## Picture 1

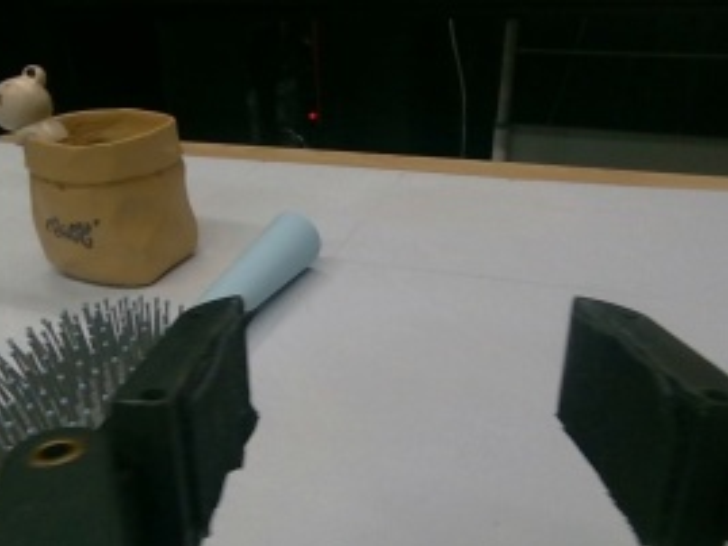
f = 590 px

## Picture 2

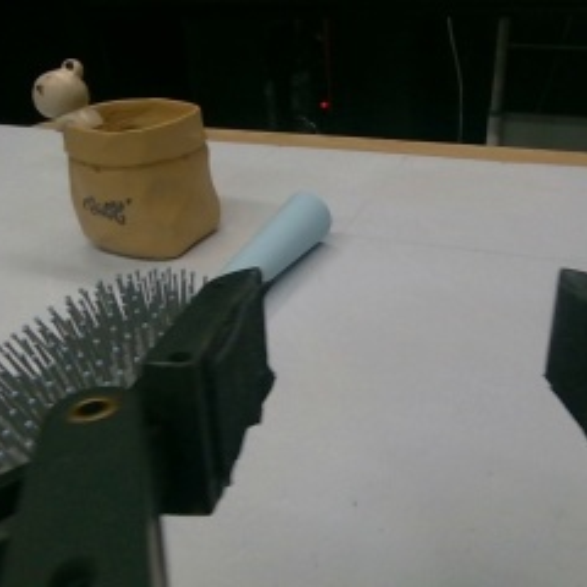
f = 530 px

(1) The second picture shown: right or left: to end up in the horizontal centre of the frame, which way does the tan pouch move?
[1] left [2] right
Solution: 2
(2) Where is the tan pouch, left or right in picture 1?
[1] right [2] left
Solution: 2
